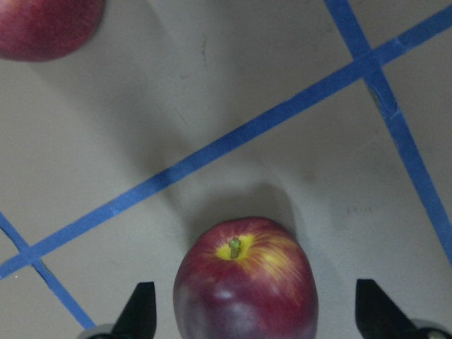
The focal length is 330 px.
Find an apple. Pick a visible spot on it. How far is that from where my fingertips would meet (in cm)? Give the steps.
Where the fingertips would meet: pixel (253, 288), depth ≈ 16.0 cm
Apple: pixel (245, 285), depth ≈ 14.5 cm
Forward = object depth - fingertip depth = 14.5 - 16.0 = -1.5 cm
Right of the fingertips ≈ -0.5 cm
Down from the fingertips ≈ -0.6 cm
Total distance = √(forward² + right² + down²) = √((-1.5)² + (-0.5)² + (-0.6)²) = 1.7 cm
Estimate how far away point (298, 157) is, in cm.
18.7
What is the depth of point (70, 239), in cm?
21.1
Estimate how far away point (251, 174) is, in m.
0.192
